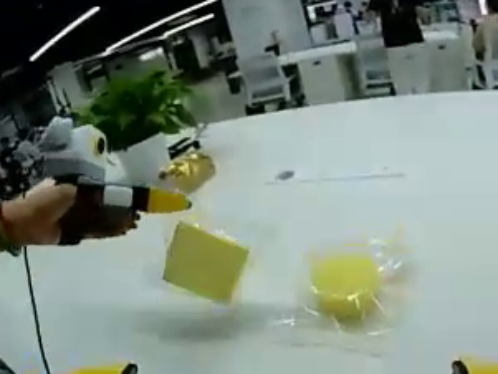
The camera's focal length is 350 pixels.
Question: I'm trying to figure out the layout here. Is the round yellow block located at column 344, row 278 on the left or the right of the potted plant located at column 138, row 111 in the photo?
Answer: right

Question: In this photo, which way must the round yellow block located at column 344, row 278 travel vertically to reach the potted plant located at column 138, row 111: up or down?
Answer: up

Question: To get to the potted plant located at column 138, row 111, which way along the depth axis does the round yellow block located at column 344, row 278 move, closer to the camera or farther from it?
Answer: farther

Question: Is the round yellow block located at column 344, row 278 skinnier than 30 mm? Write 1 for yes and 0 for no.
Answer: 0

